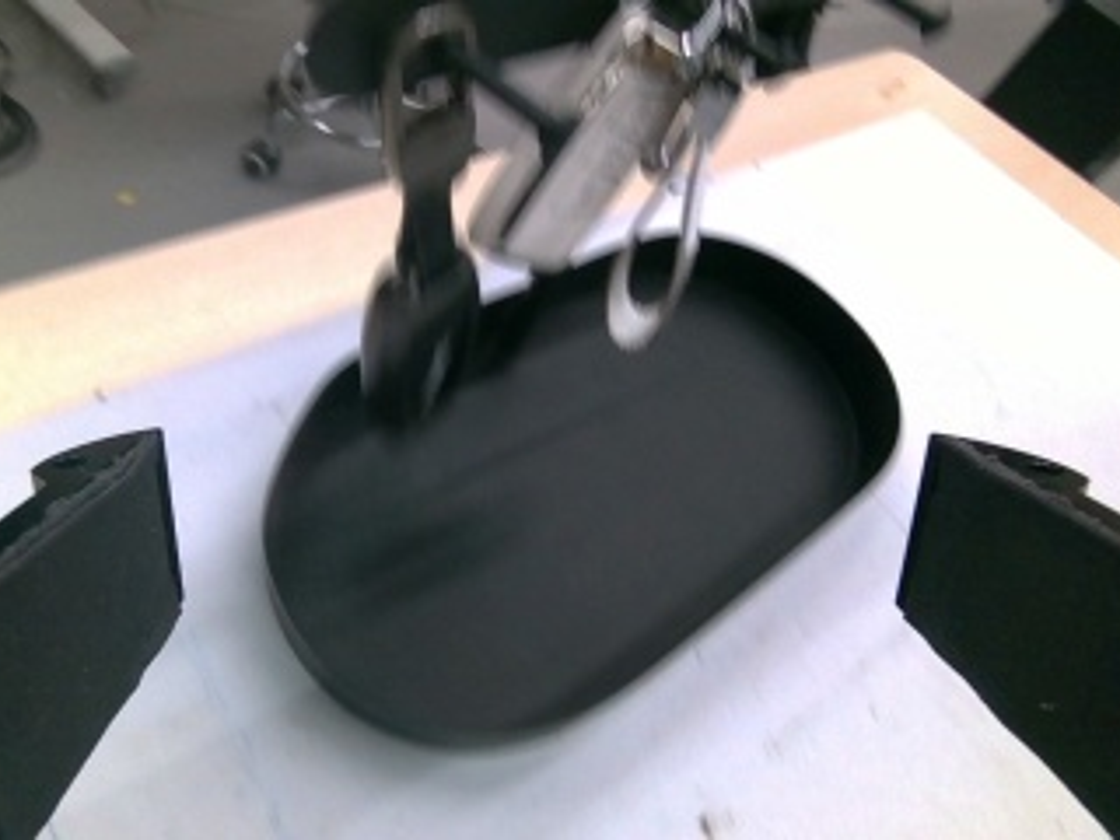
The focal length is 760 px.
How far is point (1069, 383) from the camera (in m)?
0.424
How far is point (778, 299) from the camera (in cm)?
38.5
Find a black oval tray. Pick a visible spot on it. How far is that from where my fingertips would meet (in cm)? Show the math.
Where the fingertips would meet: at (531, 463), depth ≈ 11.2 cm
Black oval tray: at (516, 544), depth ≈ 28.9 cm
Ahead = object depth − fingertip depth = 28.9 − 11.2 = 17.7 cm
Right of the fingertips ≈ 1.1 cm
Down from the fingertips ≈ 4.2 cm
Straight-line distance = √(ahead² + right² + down²) = √(17.7² + 1.1² + 4.2²) = 18.2 cm
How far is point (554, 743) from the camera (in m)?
0.253
